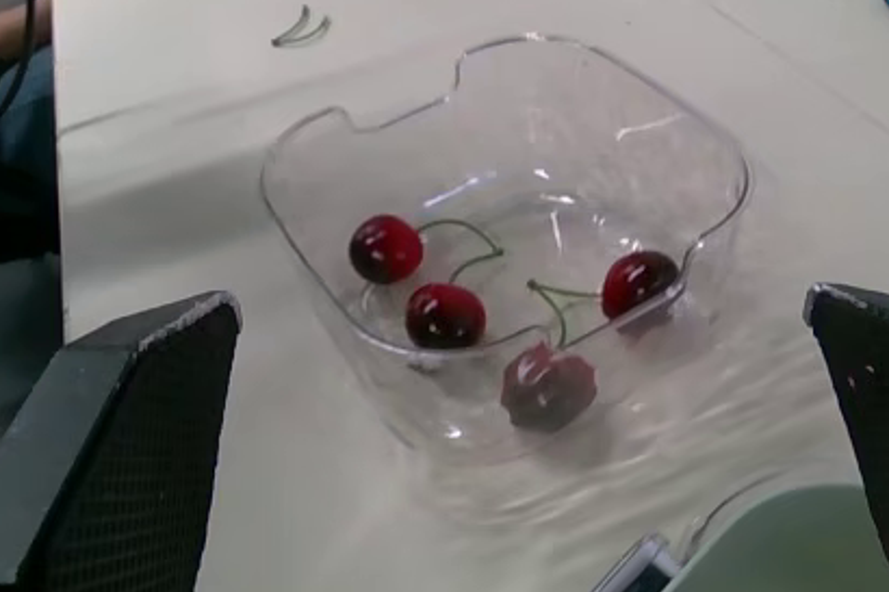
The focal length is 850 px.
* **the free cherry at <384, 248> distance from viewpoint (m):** 0.362
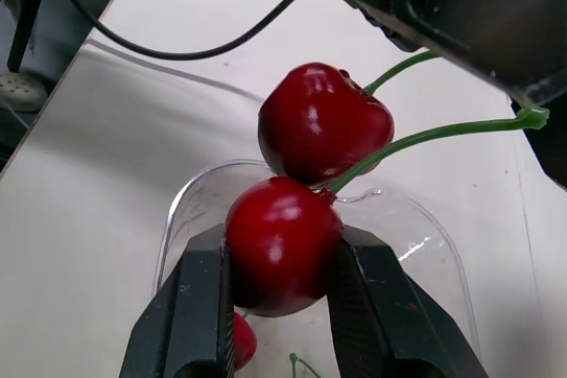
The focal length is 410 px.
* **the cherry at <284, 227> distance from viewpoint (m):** 0.082
